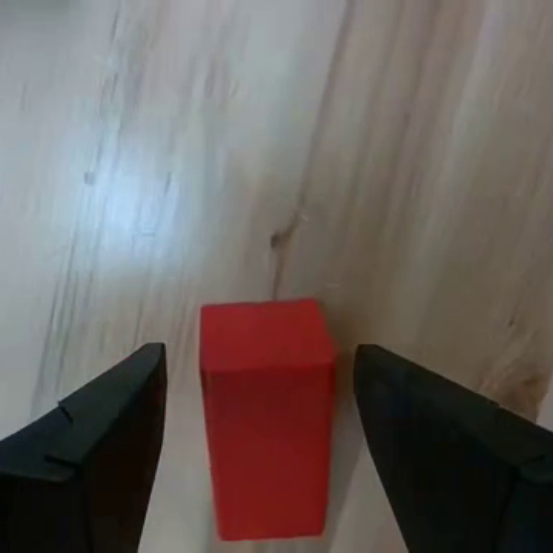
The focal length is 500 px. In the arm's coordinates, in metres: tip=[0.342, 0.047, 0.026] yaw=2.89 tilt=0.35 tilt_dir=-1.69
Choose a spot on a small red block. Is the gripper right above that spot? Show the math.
Small red block: pixel (263, 403)
Where the gripper would land: (266, 367)
Error right in the picture ≈ -0.001 m
Error up in the picture ≈ -0.008 m
Picture right, in the arm's axes = (cos(yaw), sin(yaw)) = (cos(2.89), sin(2.89)) = (-0.969, 0.249)
Picture up, in the arm's axes = (-sin(yaw), cos(yaw)) = (-0.249, -0.969)
Move = error right · picture right + error up · picture up = -0.001 · (-0.969, 0.249) + (-0.008) · (-0.249, -0.969) = (0.003, 0.008) m
New position = tip + move = (0.342, 0.047) + (0.003, 0.008) = (0.345, 0.055) m
Distance to move = √(0.003² + 0.008²) = 0.009 m
Lined up (within 0.02 m)? 0.009 < 0.02, so yes
